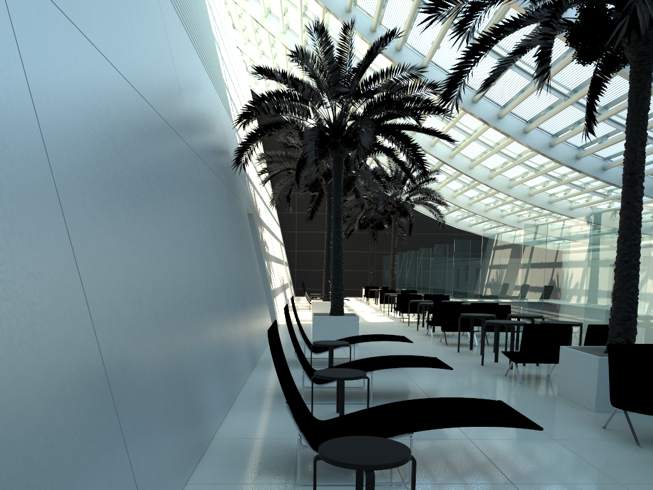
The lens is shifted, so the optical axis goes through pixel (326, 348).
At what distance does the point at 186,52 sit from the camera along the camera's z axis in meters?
9.08

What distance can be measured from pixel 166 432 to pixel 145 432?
43cm

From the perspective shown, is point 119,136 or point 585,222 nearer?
point 119,136

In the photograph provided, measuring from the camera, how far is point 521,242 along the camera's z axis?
1323cm

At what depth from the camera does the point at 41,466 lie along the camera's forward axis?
2227 millimetres

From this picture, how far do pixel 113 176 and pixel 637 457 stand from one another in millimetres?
4830

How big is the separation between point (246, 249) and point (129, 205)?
7838 millimetres

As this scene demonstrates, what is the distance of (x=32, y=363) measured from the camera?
2.33m

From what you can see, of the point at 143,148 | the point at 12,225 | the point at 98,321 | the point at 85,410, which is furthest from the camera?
the point at 143,148

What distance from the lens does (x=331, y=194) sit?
1776 centimetres

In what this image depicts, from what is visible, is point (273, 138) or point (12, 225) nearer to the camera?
point (12, 225)

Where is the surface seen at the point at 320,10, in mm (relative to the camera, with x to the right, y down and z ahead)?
(-200, -11164, 18373)

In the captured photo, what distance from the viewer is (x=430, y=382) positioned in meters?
8.10

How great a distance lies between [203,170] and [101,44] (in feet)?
12.7

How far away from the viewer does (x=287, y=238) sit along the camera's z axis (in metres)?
36.4

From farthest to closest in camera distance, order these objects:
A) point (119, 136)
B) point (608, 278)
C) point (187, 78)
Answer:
1. point (608, 278)
2. point (187, 78)
3. point (119, 136)

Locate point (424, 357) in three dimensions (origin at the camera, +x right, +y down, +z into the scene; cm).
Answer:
(131, 12, 744)

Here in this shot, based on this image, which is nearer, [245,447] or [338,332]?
[245,447]

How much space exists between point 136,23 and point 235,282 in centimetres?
408

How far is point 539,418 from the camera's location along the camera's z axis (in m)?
6.11

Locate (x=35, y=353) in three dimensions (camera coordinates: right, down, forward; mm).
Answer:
(-1238, 22, 2365)

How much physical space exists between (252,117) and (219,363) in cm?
613

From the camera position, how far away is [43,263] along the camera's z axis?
2605 millimetres
